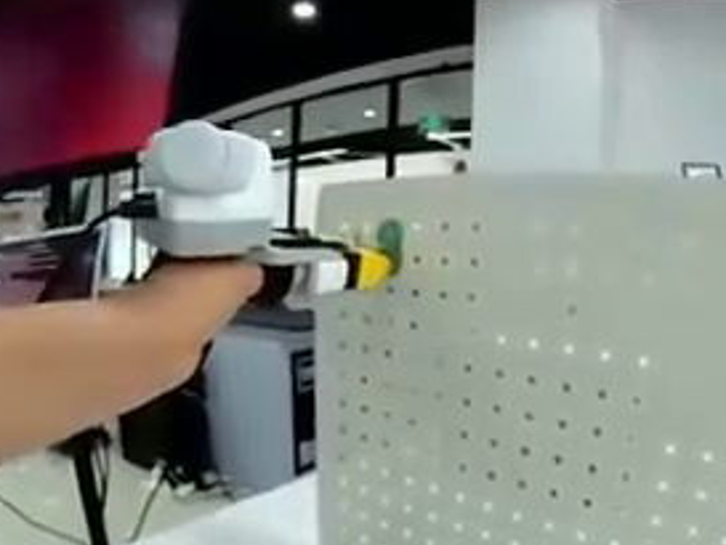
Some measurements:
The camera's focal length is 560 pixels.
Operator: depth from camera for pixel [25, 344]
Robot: Approximately 24.2 centimetres.
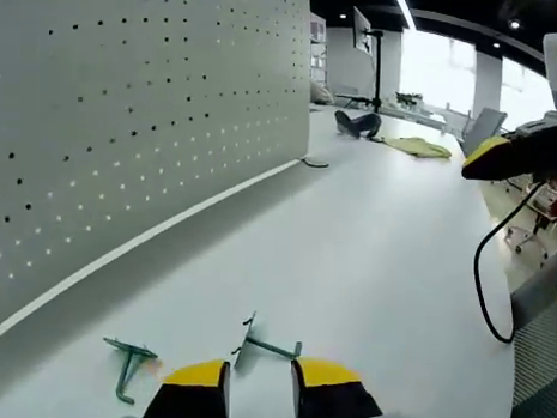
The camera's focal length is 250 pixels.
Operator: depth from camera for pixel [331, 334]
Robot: Approximately 17.3 centimetres.
